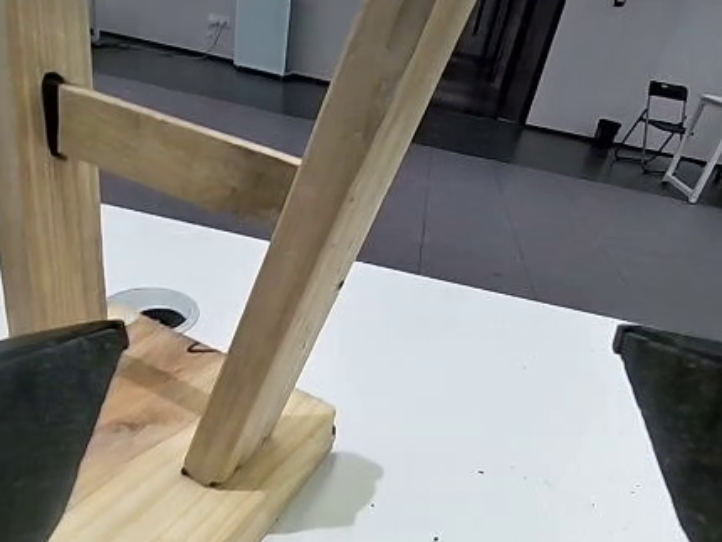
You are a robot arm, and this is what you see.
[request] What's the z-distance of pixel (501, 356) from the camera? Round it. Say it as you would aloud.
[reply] Fourteen inches.
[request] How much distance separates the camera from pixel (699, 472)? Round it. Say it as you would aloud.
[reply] Three inches.
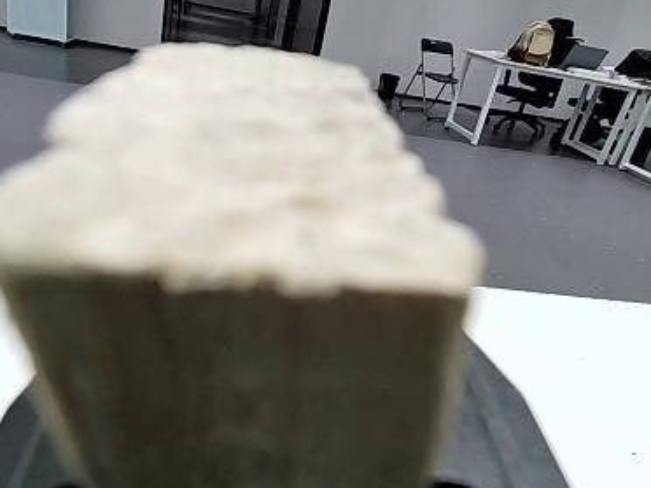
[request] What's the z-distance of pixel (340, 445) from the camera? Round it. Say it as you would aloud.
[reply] Two inches.
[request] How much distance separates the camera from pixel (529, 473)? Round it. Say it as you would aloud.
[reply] Two inches.
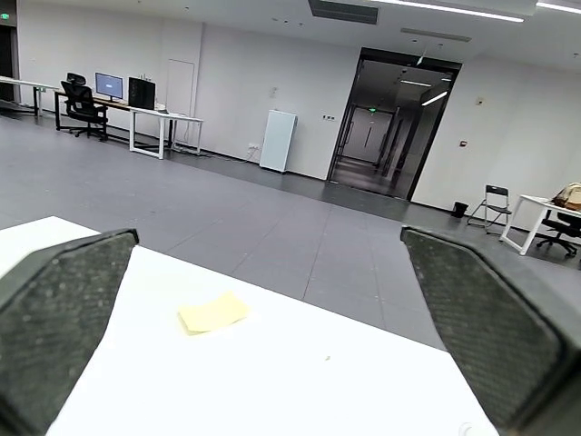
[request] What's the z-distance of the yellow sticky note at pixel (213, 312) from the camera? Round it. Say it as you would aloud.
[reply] Fifteen inches.
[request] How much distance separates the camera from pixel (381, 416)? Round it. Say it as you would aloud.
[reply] Eleven inches.
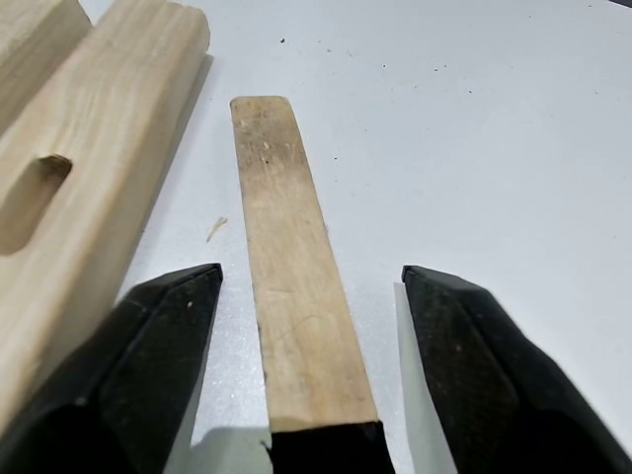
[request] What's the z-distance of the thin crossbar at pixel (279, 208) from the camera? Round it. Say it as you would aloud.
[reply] Four inches.
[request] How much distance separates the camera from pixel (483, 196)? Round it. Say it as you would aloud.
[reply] Five inches.
